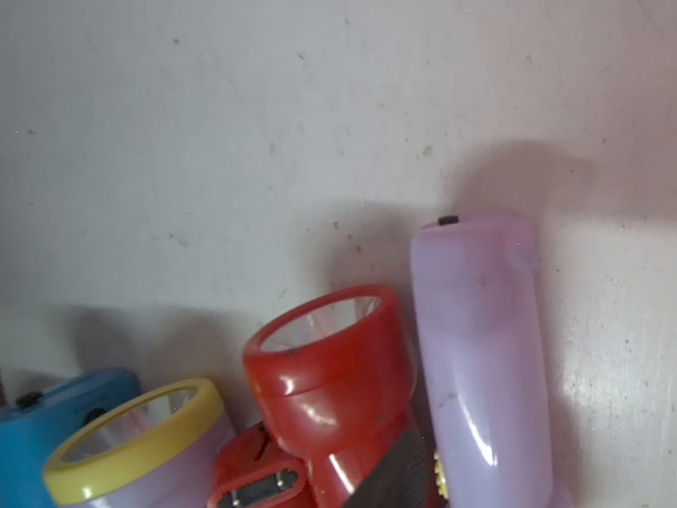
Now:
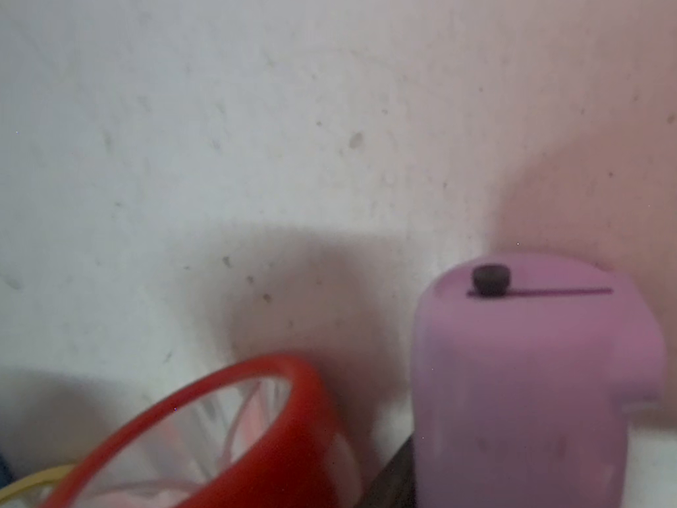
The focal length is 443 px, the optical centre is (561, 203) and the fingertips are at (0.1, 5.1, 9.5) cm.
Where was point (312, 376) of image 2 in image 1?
[390, 292]
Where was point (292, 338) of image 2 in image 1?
[372, 276]
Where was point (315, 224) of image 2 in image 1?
[396, 201]
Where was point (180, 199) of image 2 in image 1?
[311, 185]
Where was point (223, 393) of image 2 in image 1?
[338, 303]
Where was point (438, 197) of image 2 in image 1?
[472, 184]
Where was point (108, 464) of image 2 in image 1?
[280, 328]
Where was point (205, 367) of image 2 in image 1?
[312, 296]
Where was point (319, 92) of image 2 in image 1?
[408, 122]
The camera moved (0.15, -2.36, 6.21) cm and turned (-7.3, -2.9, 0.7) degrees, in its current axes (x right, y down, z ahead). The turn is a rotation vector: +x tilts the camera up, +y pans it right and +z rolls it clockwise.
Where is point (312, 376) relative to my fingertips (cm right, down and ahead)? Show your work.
Same point in image 1: (390, 292)
Lens distortion: small
With the camera's turn undone = (390, 292) rotated by (7.3, 2.9, -0.7) degrees = (419, 235)
Disparity in y = 235 − 376 = -141 px
Pixels from centre = 235 − 203 = 32 px
Depth = (focal length × move down − pixels from centre × move ahead) / disparity = (443 × (-2.36) − 32 × 6.21) / (-141) = (-1045.48 − 198.72) / (-141) = -1244.2 / (-141) = 8.8 cm
Right of the camera ≈ -5.0 cm
Down from the camera ≈ 3.2 cm
Offset = (right, down, depth) − fingertips = (-5.0, 3.2, 8.8) − (0.1, 5.1, 9.5) = (-5.1, -1.9, -0.7) cm
Is that point where the fingertips would close? no
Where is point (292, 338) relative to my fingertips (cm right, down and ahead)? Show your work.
Same point in image 1: (372, 276)
Lens distortion: small
With the camera's turn undone = (372, 276) rotated by (7.3, 2.9, -0.7) degrees = (401, 220)
Disparity in y = 220 − 338 = -118 px
Pixels from centre = 220 − 203 = 17 px
Depth = (focal length × move down − pixels from centre × move ahead) / disparity = (443 × (-2.36) − 17 × 6.21) / (-118) = (-1045.48 − 105.57) / (-118) = -1151.05 / (-118) = 9.8 cm
Right of the camera ≈ -5.9 cm
Down from the camera ≈ 2.8 cm
Offset = (right, down, depth) − fingertips = (-5.9, 2.8, 9.8) − (0.1, 5.1, 9.5) = (-6.0, -2.3, 0.3) cm
Is that point where the fingertips would close? no
